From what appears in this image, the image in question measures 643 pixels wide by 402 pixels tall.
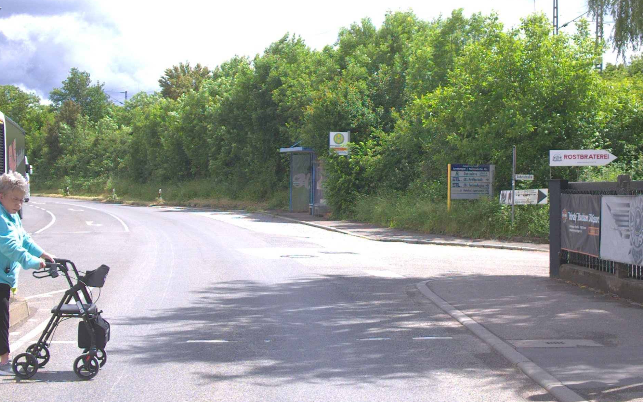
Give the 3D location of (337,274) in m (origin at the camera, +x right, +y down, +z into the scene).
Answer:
(0.25, 1.17, 18.73)

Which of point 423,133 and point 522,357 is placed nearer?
point 522,357

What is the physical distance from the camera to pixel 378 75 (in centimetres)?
4784

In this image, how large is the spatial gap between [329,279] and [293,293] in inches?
97.9

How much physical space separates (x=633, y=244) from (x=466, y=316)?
2.62 m

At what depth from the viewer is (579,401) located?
7777 millimetres

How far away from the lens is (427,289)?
16035 millimetres

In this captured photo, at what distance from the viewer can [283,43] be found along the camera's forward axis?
2563 inches

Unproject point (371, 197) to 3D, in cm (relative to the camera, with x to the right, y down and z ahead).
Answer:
(191, -13, 4445)

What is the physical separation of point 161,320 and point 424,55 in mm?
30121

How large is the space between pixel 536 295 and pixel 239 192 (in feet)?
176

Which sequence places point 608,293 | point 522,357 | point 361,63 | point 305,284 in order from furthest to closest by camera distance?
1. point 361,63
2. point 305,284
3. point 608,293
4. point 522,357

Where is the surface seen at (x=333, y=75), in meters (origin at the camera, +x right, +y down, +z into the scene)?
(0.53, -5.36, 50.56)

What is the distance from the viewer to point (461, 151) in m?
37.8

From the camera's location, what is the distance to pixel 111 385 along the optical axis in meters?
8.71

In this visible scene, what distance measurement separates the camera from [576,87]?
36.4 metres

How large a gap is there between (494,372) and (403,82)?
38.4 metres

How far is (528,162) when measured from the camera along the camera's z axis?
1407 inches

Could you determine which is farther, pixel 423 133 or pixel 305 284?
pixel 423 133

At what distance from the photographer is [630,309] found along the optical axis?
1291 centimetres

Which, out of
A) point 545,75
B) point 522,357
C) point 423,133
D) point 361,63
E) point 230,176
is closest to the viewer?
point 522,357

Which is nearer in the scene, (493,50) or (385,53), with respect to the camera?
(493,50)

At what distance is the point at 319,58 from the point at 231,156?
15.9 m
